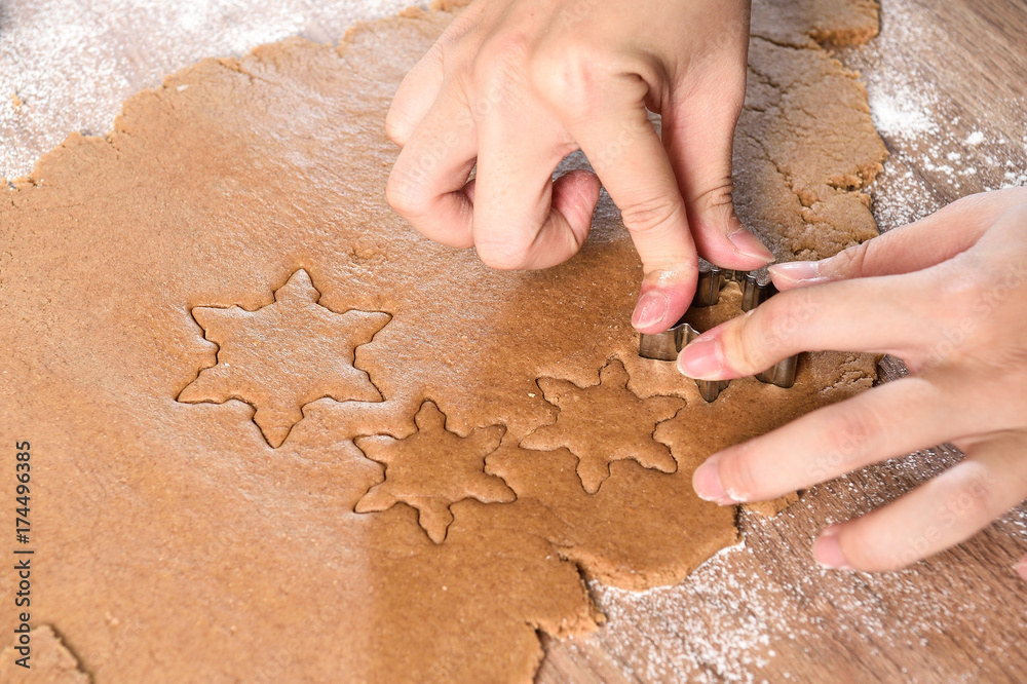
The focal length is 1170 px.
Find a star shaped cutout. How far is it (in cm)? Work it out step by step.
Location: (284, 355)
Edge pixels: (182, 390), (389, 318)
Apparent size = sqrt((389 - 182)^2 + (390 - 318)^2) = 219 px
Actual size: about 7.2 cm
Depth = focal length * actual size / apparent size = 1170 * 7.2 / 219 = 38.5 cm
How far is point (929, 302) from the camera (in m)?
0.325
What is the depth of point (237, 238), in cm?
42.3
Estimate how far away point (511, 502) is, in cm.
35.3
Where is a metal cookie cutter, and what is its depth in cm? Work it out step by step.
Location: (711, 297)
Edge pixels: (643, 356), (776, 293)
Apparent size = sqrt((776 - 643)^2 + (356 - 293)^2) = 147 px
Actual size: about 4.9 cm
Depth = focal length * actual size / apparent size = 1170 * 4.9 / 147 = 39.0 cm
